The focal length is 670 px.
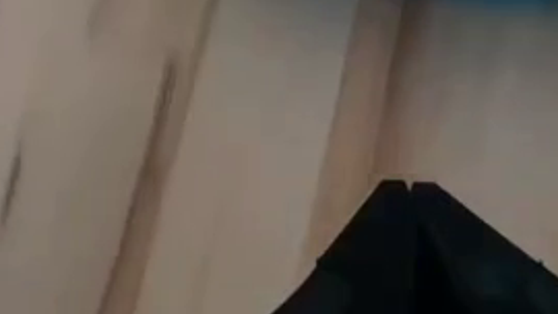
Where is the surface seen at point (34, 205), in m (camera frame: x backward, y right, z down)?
(-0.212, -0.073, 0.014)

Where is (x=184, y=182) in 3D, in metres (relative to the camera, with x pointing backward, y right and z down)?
(-0.206, -0.027, 0.007)

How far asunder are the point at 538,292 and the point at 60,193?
0.561 ft

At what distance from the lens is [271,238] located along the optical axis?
0.20 metres

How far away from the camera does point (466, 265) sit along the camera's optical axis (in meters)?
0.07

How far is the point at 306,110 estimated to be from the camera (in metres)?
0.20

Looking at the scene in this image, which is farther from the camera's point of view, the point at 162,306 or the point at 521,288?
the point at 162,306

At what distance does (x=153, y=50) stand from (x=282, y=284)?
0.264 feet

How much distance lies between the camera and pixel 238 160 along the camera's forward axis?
204 mm

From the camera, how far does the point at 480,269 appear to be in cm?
7.3

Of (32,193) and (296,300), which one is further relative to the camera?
(32,193)

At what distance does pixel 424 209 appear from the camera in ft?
0.30

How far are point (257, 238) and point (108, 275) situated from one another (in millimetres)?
46

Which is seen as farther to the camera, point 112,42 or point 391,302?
point 112,42

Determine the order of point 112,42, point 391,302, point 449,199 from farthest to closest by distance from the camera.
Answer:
point 112,42
point 449,199
point 391,302

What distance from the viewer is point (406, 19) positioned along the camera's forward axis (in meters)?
0.20

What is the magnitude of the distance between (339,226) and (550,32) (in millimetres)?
86

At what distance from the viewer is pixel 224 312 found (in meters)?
0.20

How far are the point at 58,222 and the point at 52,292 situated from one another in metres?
0.02

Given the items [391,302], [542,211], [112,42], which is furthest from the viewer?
[112,42]

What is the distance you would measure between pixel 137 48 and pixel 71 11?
0.02 meters

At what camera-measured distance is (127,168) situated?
20.9 centimetres

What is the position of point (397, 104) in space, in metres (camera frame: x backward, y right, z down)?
(-0.198, 0.036, -0.016)
